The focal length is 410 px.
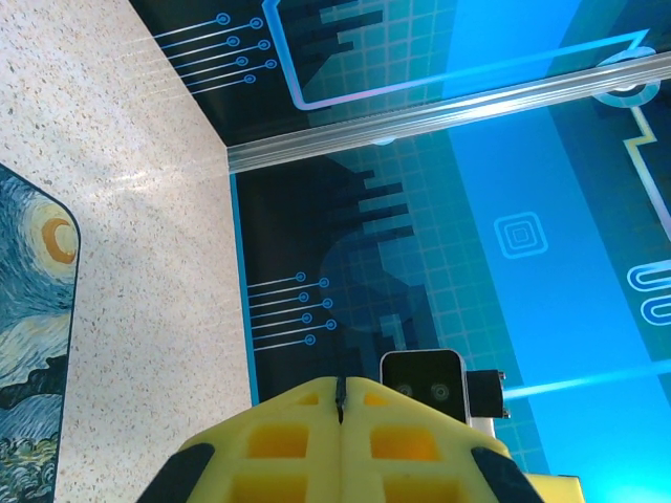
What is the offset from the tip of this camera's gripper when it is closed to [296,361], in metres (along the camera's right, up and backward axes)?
(-0.066, -0.147, -0.580)

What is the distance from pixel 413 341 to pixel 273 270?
0.884 feet

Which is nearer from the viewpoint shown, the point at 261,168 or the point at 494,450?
the point at 494,450

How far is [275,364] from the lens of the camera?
675 mm

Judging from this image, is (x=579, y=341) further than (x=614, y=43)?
No

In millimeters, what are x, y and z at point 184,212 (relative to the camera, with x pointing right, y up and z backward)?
(-183, 47, -492)

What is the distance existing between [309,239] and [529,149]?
1.413 feet

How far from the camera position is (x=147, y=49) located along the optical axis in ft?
1.573

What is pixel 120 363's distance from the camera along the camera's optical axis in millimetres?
312

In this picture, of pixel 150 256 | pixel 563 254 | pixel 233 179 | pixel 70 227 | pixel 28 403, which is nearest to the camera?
pixel 28 403

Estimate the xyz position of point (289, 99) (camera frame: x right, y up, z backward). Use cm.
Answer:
(-7.7, 25.7, -68.8)

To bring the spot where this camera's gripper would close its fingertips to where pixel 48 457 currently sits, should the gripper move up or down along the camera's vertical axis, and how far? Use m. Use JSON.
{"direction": "down", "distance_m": 0.039}

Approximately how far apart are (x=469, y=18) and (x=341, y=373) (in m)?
0.575

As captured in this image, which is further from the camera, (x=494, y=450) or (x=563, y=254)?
(x=563, y=254)

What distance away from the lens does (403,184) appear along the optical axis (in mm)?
747

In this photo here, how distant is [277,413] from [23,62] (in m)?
0.325

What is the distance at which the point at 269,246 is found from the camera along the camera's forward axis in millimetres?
741

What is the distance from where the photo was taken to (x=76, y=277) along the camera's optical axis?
0.174m

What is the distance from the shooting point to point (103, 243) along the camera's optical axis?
321 mm

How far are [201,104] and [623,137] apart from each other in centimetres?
73.0

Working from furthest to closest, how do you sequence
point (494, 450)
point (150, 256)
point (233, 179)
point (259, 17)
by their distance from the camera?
point (233, 179) > point (259, 17) > point (150, 256) > point (494, 450)

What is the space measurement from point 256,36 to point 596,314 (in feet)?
2.157

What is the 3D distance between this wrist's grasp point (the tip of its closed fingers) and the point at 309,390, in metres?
0.014

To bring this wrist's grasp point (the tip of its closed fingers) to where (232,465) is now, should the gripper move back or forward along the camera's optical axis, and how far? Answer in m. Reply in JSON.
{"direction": "back", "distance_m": 0.035}

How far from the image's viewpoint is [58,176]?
285 millimetres

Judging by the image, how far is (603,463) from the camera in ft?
1.885

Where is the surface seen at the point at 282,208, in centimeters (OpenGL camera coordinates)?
(-9.8, 8.0, -76.2)
